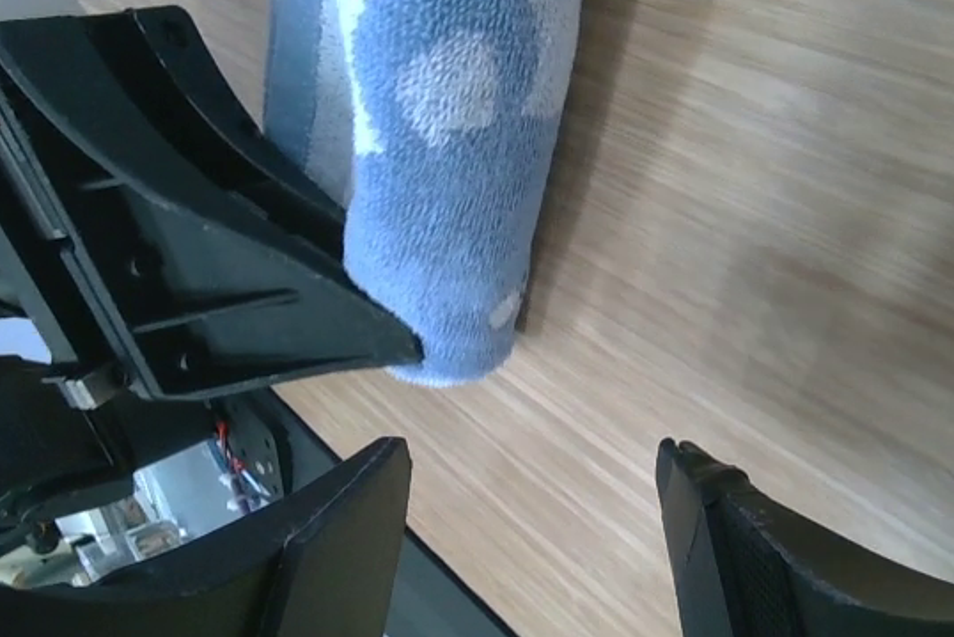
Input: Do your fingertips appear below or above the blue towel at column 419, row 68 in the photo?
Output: below
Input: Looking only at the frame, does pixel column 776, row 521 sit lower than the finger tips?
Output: yes
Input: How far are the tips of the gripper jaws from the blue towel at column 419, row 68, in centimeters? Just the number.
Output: 8.0
